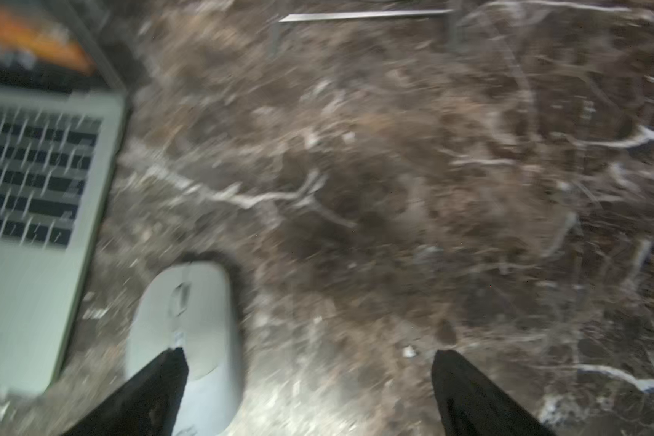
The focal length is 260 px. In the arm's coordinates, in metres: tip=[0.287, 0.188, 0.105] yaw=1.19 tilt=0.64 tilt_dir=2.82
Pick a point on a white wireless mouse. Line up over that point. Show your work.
White wireless mouse: pixel (186, 311)
Spot straight below the gripper: (312, 312)
Error right in the image ≈ -0.080 m
Error up in the image ≈ 0.004 m
Image right, in the arm's axes = (cos(yaw), sin(yaw)) = (cos(1.19), sin(1.19)) = (0.372, 0.928)
Image up, in the arm's axes = (-sin(yaw), cos(yaw)) = (-0.928, 0.372)
Move = error right × image right + error up × image up = -0.080 × (0.372, 0.928) + 0.004 × (-0.928, 0.372) = (-0.033, -0.073) m
Goal = tip + move = (0.287, 0.188) + (-0.033, -0.073) = (0.254, 0.115) m
Distance to move = √((-0.033)² + (-0.073)²) = 0.080 m
Already lined up (within 0.02 m)? 0.080 ≥ 0.02, so no
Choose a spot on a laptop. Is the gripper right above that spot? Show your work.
Laptop: pixel (31, 144)
Spot straight below the gripper: (312, 312)
Error right in the image ≈ -0.229 m
Error up in the image ≈ 0.120 m
Image right, in the arm's axes = (cos(yaw), sin(yaw)) = (cos(1.19), sin(1.19)) = (0.372, 0.928)
Image up, in the arm's axes = (-sin(yaw), cos(yaw)) = (-0.928, 0.372)
Move = error right × image right + error up × image up = -0.229 × (0.372, 0.928) + 0.120 × (-0.928, 0.372) = (-0.197, -0.168) m
Goal = tip + move = (0.287, 0.188) + (-0.197, -0.168) = (0.090, 0.020) m
Distance to move = √((-0.197)² + (-0.168)²) = 0.259 m
Lined up (within 0.02 m)? 0.259 ≥ 0.02, so no
